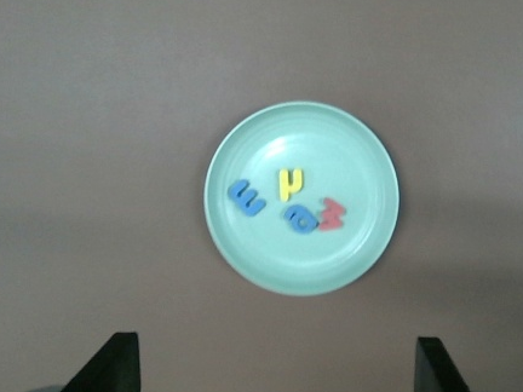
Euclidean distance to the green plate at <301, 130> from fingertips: 353 millimetres
